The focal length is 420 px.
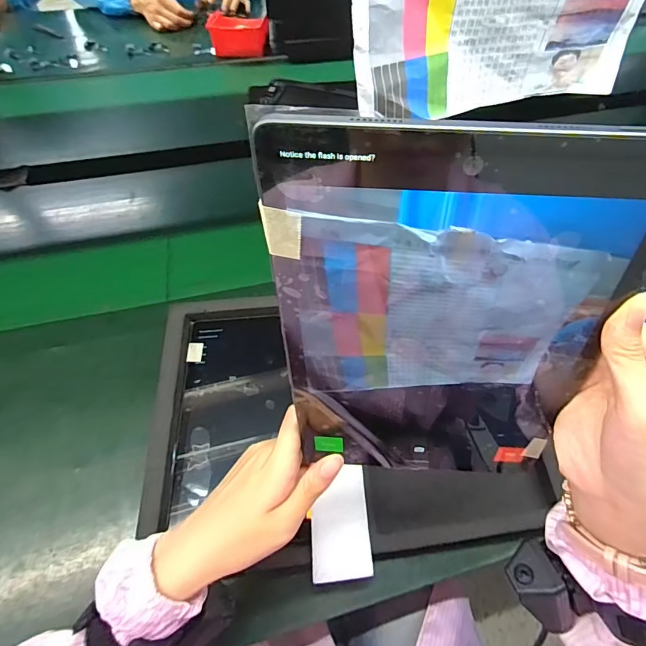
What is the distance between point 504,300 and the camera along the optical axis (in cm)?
18.9

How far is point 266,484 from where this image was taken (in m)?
0.291

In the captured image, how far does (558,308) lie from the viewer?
0.188 meters

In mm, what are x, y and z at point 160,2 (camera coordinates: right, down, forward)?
(-394, -789, 996)

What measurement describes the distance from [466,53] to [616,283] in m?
0.303

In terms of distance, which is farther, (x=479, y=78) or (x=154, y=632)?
(x=479, y=78)

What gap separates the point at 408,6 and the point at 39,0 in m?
1.368

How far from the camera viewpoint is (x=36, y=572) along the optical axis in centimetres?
44.3

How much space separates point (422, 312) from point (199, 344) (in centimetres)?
39.3

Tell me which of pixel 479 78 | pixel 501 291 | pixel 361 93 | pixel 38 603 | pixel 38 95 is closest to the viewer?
pixel 501 291

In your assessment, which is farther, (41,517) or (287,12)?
(287,12)

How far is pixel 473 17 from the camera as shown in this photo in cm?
33.0

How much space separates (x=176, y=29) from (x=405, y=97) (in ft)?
3.162

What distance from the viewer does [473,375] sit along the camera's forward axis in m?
0.233

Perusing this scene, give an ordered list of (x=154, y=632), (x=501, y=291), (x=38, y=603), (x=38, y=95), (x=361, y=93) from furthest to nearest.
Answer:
(x=38, y=95) > (x=38, y=603) > (x=361, y=93) > (x=154, y=632) > (x=501, y=291)

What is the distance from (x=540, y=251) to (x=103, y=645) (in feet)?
1.121

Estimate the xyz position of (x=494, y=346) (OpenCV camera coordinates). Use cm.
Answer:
(9.1, 1.2, 21.3)

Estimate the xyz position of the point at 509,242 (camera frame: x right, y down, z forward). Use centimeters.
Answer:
(8.0, -3.5, 16.8)

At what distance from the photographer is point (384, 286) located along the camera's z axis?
0.196 meters

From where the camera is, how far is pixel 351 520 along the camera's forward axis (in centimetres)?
40.7

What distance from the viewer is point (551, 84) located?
1.321 ft

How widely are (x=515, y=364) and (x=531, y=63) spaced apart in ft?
1.142

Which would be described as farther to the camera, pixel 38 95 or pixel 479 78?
pixel 38 95
